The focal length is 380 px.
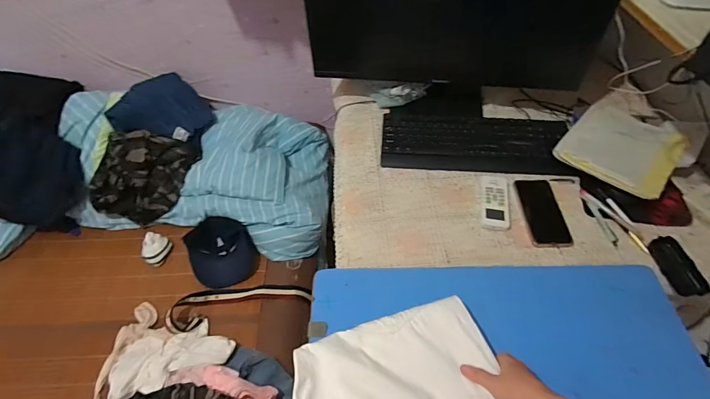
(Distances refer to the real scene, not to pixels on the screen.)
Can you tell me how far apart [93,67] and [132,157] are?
381 mm

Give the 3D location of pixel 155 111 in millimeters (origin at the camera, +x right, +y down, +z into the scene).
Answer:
(-615, -272, 1185)

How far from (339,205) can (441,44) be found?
0.52 metres

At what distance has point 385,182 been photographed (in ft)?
2.79

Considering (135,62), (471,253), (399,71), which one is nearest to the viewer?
(471,253)

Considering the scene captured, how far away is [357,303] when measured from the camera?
2.234 feet

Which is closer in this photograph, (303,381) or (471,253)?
(303,381)

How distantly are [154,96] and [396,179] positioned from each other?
2.745 ft

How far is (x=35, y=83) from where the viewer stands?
114.8 cm

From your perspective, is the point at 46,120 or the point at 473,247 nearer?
the point at 473,247

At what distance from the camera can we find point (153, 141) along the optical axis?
1.17 m

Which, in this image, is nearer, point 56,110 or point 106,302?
point 106,302

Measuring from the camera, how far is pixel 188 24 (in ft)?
3.95

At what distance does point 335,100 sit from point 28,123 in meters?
0.91

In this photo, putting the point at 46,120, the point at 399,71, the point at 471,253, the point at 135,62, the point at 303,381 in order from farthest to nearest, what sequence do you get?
the point at 135,62 > the point at 46,120 > the point at 399,71 > the point at 471,253 > the point at 303,381

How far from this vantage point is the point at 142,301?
1.04 metres

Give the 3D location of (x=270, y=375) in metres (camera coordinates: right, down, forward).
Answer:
(-0.200, 0.420, 0.914)

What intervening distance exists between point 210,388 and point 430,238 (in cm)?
55.9

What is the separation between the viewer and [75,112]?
3.889 ft

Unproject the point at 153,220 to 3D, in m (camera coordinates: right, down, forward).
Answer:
(-0.625, 0.066, 1.193)

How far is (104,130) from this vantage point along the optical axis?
1.19 meters

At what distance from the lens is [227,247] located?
110.3 centimetres

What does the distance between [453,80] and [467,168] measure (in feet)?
0.95
